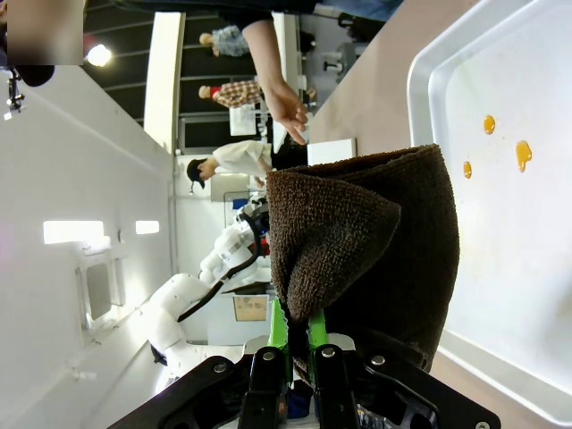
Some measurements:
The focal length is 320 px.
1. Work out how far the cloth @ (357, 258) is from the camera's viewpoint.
roughly 0.11 m
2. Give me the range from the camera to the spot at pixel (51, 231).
roughly 2.07 m
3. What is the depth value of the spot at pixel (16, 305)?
roughly 1.52 m
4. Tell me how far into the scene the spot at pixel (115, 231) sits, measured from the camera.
roughly 3.34 m
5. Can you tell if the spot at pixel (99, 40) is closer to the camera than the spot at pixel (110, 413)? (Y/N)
N
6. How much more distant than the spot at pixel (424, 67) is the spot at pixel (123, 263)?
roughly 3.13 m
